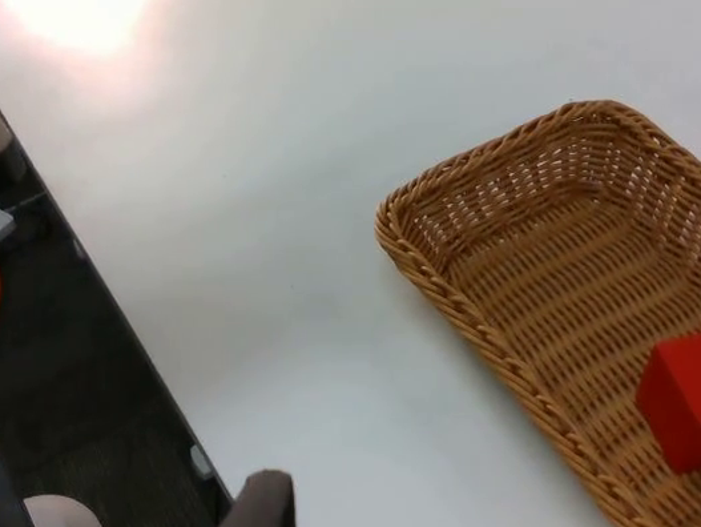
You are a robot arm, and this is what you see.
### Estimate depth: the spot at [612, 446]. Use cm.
42.3 cm.

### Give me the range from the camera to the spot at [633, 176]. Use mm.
530 mm.

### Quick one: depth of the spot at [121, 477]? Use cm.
130.3 cm.

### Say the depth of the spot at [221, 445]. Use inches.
17.8 in.

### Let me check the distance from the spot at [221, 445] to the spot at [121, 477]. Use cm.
93.7 cm.

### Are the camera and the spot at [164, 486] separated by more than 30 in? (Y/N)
Y.

